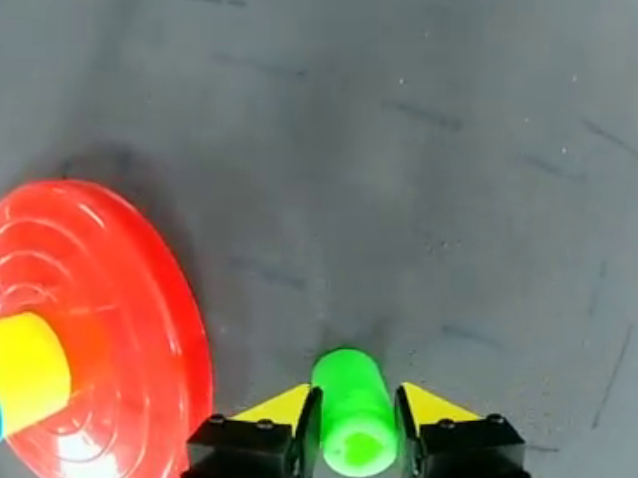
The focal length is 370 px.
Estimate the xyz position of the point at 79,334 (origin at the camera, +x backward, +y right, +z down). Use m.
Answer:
(-0.130, -0.105, 0.038)

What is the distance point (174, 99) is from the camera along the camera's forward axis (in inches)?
6.04

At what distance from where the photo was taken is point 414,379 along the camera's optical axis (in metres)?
0.143

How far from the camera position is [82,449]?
129mm

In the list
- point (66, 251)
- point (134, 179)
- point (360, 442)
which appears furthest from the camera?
point (134, 179)

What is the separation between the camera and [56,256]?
0.131 meters

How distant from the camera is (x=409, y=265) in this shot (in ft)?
0.475

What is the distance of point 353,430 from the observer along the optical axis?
0.289 ft

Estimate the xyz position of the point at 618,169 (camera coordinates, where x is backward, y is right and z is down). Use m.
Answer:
(-0.138, 0.149, -0.038)

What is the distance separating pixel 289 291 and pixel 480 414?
10.2cm

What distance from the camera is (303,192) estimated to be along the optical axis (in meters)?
0.148

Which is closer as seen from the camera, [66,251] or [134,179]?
[66,251]

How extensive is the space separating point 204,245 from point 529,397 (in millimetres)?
162

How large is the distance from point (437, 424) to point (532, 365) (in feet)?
0.311

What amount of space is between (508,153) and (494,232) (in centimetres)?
3.6

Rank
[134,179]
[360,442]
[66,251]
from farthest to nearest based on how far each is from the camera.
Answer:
[134,179] > [66,251] > [360,442]

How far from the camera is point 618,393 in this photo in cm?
13.5

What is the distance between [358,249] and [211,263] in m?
0.062

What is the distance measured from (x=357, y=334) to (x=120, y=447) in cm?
12.1

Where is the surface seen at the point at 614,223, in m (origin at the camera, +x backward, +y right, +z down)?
(-0.138, 0.144, -0.010)

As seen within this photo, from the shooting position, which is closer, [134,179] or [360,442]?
[360,442]

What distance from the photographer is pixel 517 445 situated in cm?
6.2
